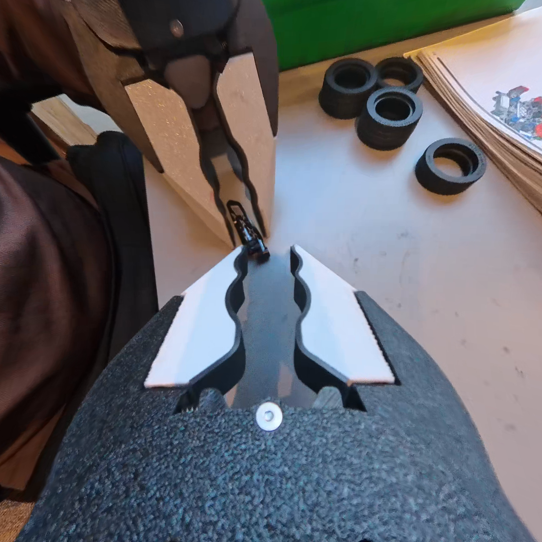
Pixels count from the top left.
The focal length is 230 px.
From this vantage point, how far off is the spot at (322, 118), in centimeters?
20.4 cm.
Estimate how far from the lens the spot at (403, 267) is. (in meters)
0.160 m.
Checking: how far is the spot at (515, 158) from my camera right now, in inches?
6.6 in.
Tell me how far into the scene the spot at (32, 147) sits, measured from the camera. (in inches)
14.0 in.
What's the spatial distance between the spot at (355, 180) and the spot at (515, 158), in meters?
0.112 m.
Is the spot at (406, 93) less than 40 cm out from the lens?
Yep.
